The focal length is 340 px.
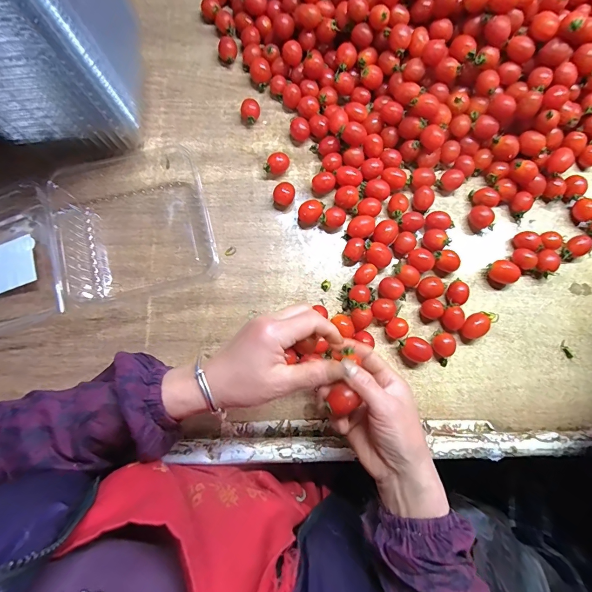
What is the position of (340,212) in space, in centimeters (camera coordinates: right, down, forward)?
(5.7, -10.6, 43.7)

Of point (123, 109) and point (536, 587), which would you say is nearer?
point (123, 109)

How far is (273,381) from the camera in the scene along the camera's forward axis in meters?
0.281

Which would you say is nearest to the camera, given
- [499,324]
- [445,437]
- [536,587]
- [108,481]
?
[108,481]

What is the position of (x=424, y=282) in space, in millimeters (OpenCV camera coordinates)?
(158, -16, 421)

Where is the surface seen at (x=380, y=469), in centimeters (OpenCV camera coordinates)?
(7.6, 15.6, 30.8)

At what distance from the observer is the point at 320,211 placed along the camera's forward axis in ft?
1.439

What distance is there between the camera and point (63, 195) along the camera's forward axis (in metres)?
0.429

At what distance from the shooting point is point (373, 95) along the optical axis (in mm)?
480

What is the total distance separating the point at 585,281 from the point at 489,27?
1.112ft

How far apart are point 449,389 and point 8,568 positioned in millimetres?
408

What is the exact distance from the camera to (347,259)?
1.446 feet

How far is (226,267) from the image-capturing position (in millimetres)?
436

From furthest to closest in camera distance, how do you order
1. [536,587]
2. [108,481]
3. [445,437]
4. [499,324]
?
[536,587] → [499,324] → [445,437] → [108,481]

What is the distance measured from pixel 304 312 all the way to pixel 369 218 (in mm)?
193

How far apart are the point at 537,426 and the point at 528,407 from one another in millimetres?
23

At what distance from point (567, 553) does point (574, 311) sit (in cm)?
29.9

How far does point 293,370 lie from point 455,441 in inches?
8.86

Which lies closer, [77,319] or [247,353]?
[247,353]

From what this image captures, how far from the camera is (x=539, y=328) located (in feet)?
1.428

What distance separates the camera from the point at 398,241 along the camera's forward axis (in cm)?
43.7

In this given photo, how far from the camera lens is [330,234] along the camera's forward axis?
453mm

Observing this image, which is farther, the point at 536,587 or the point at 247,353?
the point at 536,587
